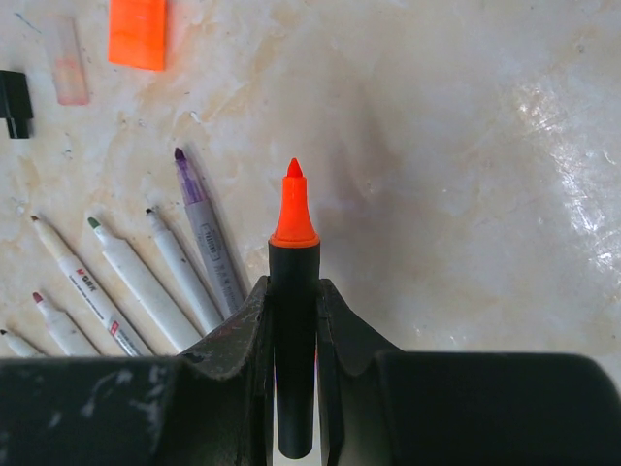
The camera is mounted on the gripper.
What's the z-distance of the dark highlighter at <293, 292> from the camera? (in meters)
0.117 m
Quick check: how far is the orange cap at <138, 32> from the dark highlighter at <293, 292>? (in meters)
0.128 m
Between the point at <306, 53> and the pens at <146, 287>, which is further from where the shot was taken?
the pens at <146, 287>
How far apart, point to point, are the point at <428, 147> and the point at <309, 383>? (in meters)
0.095 m
How far does the orange cap at <138, 32> lie from the point of view of this shot? (in meters)
0.157 m
If I'm looking through this camera, how far away is the point at <544, 410>? (in meters)
0.031 m
The pens at <146, 287> is how far from the pale cap at <68, 58>? (in meters)
0.120 m
what depth is the purple-tipped pen at <204, 233> at
(in meters)
0.174 m
